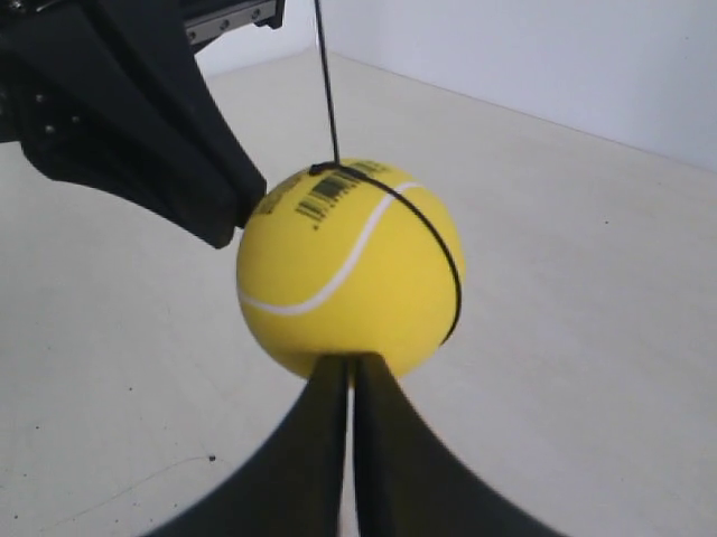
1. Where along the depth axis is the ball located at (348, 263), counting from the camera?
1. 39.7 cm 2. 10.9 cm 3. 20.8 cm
2.
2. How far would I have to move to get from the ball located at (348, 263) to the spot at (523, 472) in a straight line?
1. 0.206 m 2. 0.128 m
1.
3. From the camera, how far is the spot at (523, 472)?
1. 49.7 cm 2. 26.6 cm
2.
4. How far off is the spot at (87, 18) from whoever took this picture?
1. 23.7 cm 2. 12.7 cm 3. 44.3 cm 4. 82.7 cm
2.
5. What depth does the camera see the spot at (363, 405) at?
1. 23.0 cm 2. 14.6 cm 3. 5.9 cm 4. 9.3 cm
4.
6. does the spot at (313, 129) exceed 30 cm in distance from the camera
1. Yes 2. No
1.
